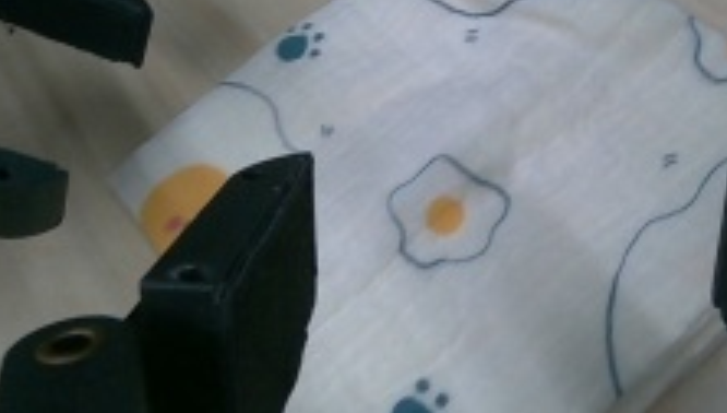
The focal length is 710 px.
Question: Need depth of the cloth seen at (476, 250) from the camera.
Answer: I'd estimate 17.5 cm.

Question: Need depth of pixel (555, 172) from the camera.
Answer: I'd estimate 17.4 cm.

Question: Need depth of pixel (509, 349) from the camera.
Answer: I'd estimate 16.3 cm.

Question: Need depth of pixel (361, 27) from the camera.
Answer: I'd estimate 21.3 cm.

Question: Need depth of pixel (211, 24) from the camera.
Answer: I'd estimate 25.0 cm.

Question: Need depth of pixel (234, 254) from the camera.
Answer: I'd estimate 7.5 cm.

